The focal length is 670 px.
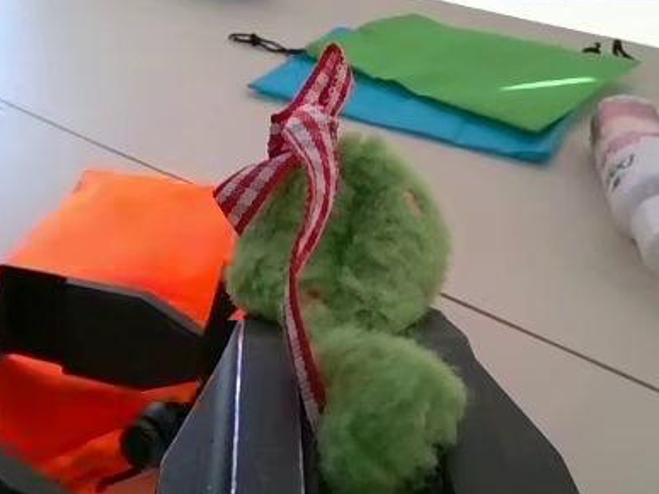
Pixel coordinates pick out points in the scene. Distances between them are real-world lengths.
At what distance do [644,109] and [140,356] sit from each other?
32.2cm

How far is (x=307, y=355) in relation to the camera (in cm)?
6.8

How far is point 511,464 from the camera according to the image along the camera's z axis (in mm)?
61

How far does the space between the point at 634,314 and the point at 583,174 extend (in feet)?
0.412

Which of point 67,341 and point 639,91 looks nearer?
point 67,341

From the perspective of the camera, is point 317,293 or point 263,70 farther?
point 263,70

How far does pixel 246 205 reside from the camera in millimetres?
87

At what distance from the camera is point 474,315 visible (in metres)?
0.291

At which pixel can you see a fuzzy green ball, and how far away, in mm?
[361,310], 77 mm

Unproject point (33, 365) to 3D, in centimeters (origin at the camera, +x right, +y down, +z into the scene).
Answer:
(-9.0, 3.6, 20.0)

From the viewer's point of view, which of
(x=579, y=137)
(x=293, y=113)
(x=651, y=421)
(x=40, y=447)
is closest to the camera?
(x=293, y=113)

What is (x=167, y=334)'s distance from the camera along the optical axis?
7.24 inches

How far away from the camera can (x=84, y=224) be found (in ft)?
0.938

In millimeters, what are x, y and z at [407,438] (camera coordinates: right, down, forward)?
(7, 17, 60)

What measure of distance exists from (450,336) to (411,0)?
0.640m

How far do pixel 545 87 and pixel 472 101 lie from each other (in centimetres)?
5.5

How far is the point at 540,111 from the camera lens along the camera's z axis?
1.467ft

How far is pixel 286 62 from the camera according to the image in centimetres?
52.4
